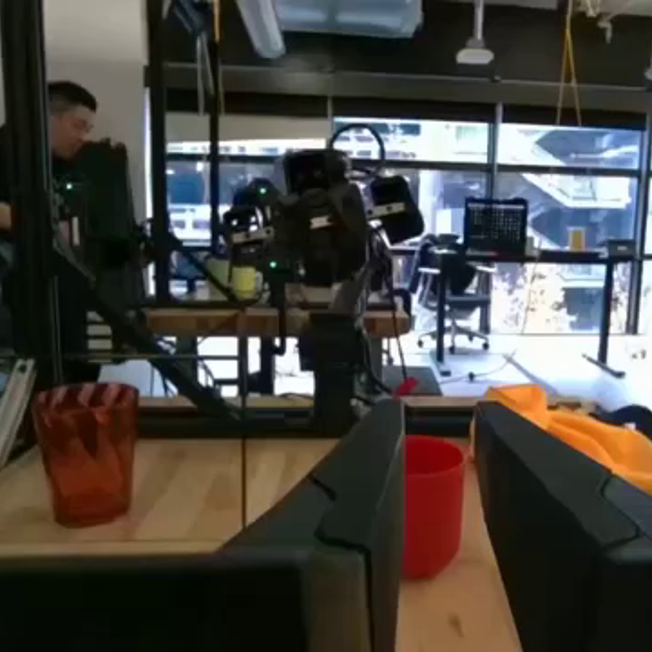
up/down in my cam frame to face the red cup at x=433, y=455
down
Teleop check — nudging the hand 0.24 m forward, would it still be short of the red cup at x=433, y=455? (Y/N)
Y
